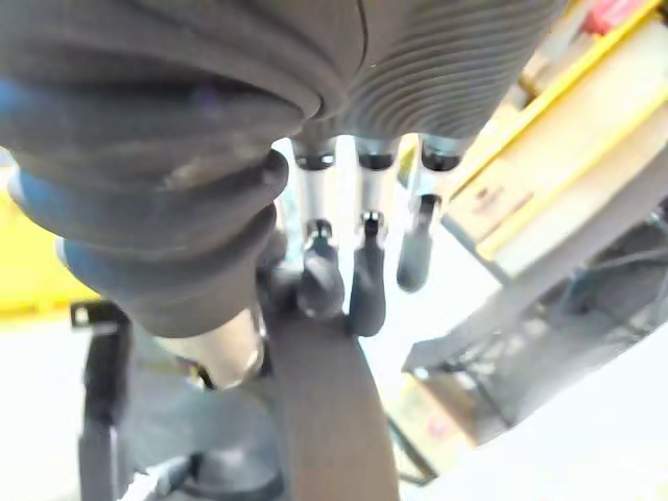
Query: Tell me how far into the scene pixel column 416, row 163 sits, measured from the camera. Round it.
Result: 13 cm.
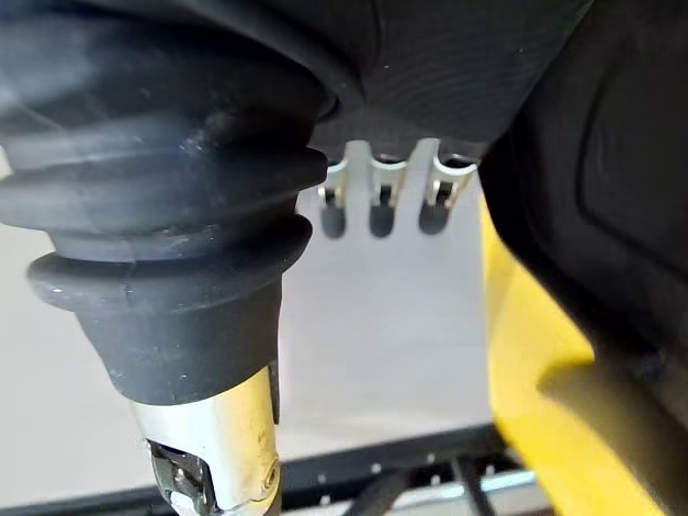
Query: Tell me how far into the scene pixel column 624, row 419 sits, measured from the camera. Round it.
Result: 12 cm.
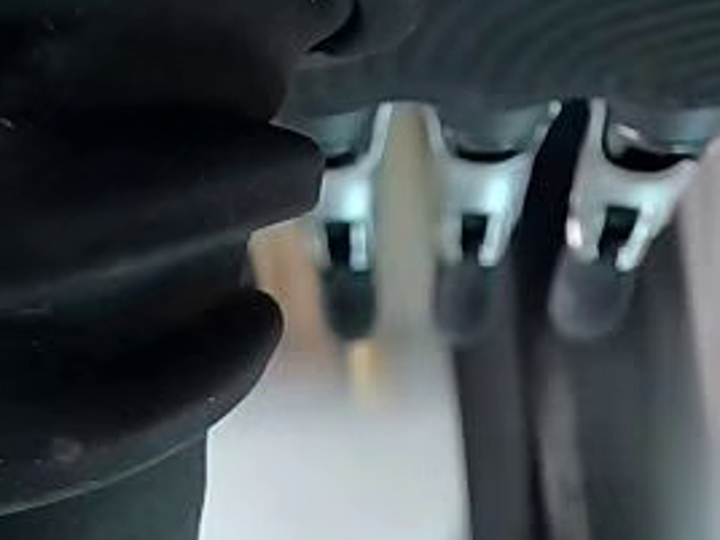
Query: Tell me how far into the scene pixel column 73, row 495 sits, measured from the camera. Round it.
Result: 7 cm.
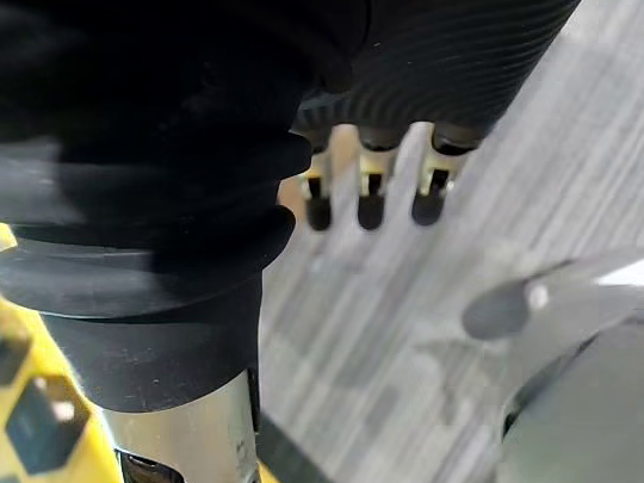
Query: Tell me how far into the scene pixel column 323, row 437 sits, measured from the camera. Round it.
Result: 57 cm.
